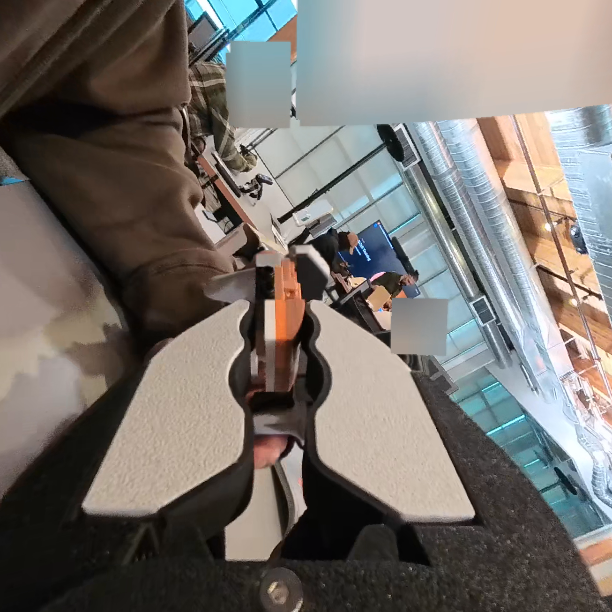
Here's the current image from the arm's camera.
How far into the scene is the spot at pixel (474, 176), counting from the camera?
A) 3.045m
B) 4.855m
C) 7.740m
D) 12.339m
B

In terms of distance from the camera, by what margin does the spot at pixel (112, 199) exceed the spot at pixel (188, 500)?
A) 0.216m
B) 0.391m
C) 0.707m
A

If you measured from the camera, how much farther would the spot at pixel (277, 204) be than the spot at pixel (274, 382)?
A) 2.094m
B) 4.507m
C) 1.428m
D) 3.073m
B

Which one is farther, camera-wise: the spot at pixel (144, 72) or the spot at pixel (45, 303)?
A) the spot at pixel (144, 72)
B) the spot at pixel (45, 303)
A

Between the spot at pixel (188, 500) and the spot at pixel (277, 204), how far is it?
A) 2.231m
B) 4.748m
B

